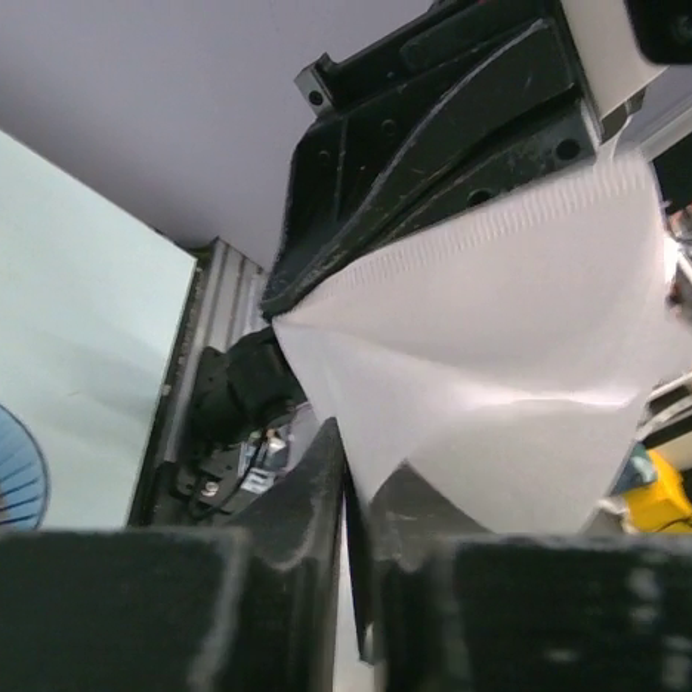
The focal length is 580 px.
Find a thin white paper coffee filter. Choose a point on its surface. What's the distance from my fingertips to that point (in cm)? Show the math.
Where the fingertips would meet: at (354, 428), depth ~ 14.9 cm
Thin white paper coffee filter: at (490, 351), depth ~ 13.4 cm
Ahead = object depth - fingertip depth = 13.4 - 14.9 = -1.5 cm
Right of the fingertips ~ 3.2 cm
Down from the fingertips ~ -2.0 cm
Straight-line distance = sqrt(ahead**2 + right**2 + down**2) = sqrt((-1.5)**2 + 3.2**2 + (-2.0)**2) = 4.1 cm
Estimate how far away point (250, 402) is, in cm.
54.4
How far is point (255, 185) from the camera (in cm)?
77.4
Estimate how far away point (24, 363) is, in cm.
51.3
